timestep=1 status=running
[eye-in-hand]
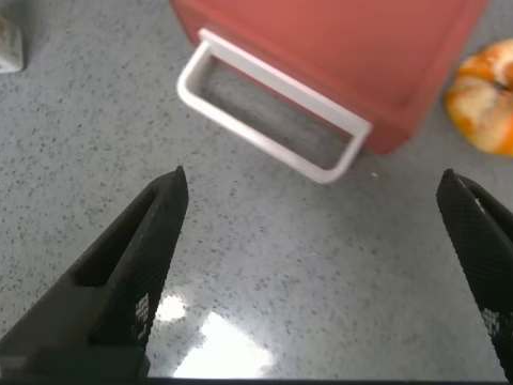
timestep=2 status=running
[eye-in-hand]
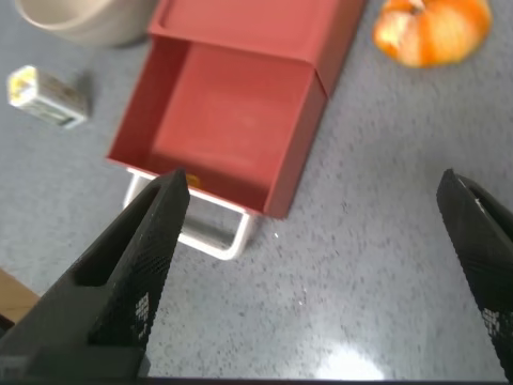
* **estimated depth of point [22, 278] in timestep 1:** 12.4 in
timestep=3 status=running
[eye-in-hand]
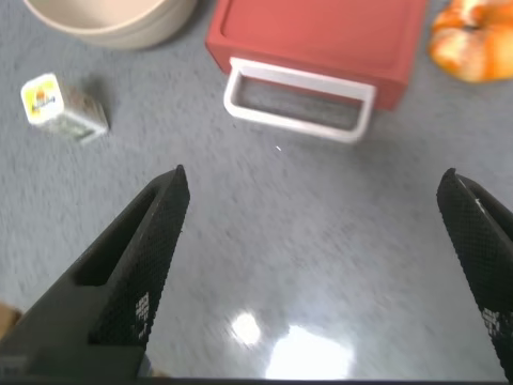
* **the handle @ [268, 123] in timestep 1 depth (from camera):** 12.4 in
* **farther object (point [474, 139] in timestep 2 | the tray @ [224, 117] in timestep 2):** the tray @ [224, 117] in timestep 2
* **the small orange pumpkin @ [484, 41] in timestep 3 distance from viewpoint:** 12.9 in
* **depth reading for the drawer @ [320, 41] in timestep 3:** 12.7 in
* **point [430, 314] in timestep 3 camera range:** 13.3 in
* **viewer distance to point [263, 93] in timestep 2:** 15.4 in
